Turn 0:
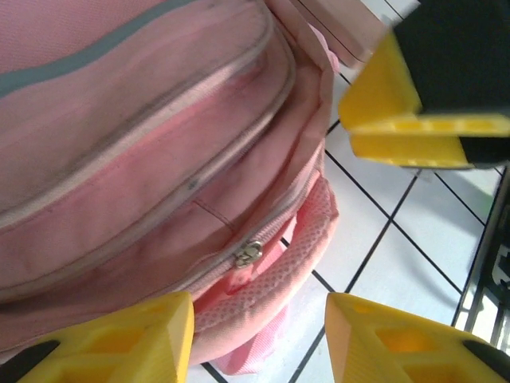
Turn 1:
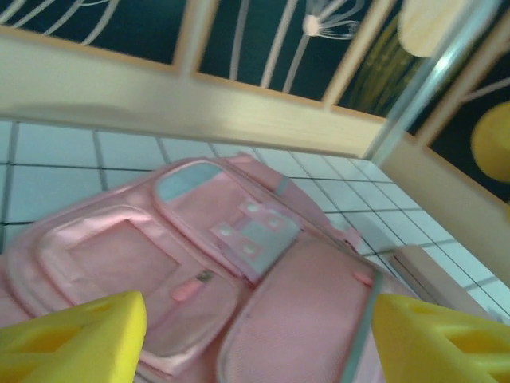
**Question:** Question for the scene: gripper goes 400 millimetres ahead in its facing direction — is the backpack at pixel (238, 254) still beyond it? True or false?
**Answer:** false

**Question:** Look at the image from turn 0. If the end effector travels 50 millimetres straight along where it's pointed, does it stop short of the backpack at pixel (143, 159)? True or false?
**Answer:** true

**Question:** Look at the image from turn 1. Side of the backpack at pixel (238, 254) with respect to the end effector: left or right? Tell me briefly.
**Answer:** To line up with the backpack at pixel (238, 254), the gripper must shift left.

